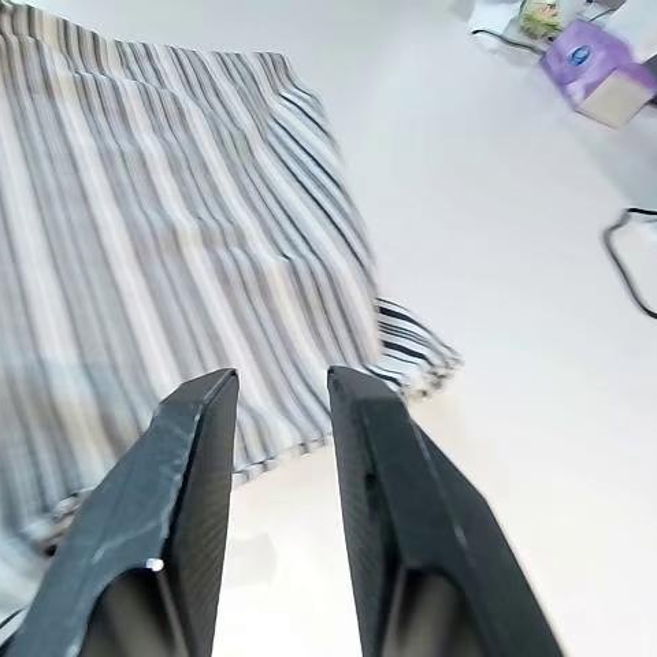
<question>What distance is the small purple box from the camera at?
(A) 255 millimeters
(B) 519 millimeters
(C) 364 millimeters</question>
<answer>B</answer>
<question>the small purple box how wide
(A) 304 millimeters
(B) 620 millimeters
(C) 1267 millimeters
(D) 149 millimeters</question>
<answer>D</answer>
